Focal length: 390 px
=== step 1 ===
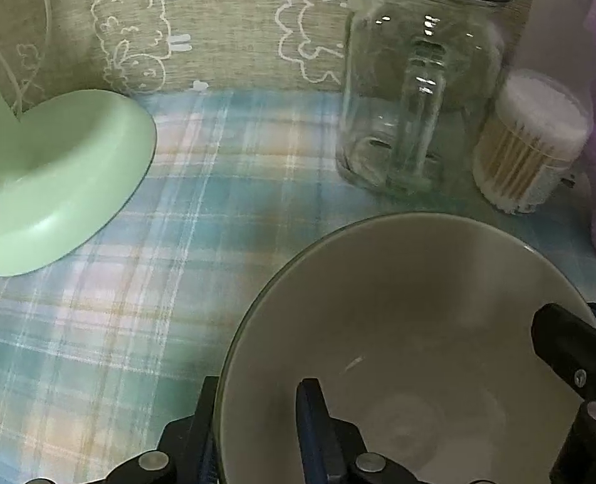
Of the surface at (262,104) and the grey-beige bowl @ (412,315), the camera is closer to the grey-beige bowl @ (412,315).
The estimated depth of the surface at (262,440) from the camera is 9.5 cm.
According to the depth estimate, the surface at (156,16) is 23.5 cm from the camera.
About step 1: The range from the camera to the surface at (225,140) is 24.7 cm.
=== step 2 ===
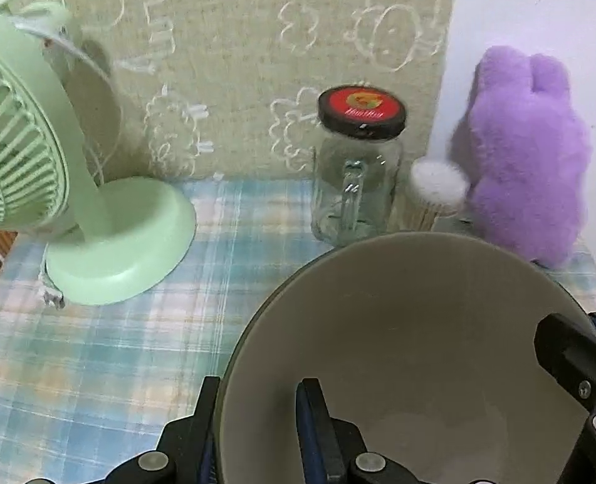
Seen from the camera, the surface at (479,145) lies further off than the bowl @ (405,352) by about 20.5 cm.
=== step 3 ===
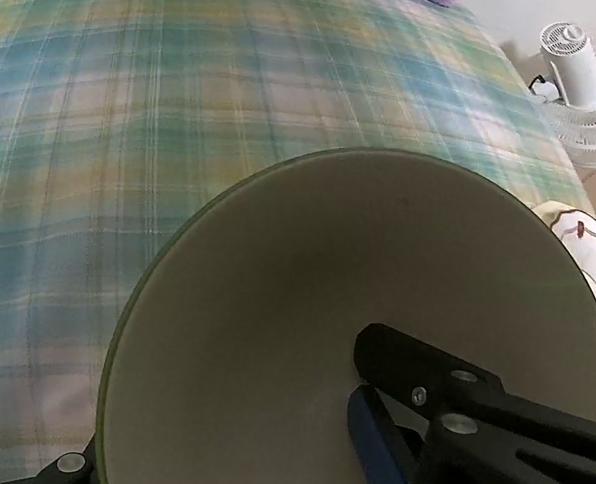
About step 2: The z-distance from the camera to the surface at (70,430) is 24.4 cm.
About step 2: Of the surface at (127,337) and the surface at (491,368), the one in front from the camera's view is the surface at (491,368).
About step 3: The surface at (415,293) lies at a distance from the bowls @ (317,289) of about 3.1 cm.
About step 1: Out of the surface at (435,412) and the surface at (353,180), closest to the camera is the surface at (435,412).
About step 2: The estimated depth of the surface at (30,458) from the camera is 22.3 cm.
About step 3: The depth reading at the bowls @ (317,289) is 10.8 cm.
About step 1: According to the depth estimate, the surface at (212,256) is 19.7 cm from the camera.
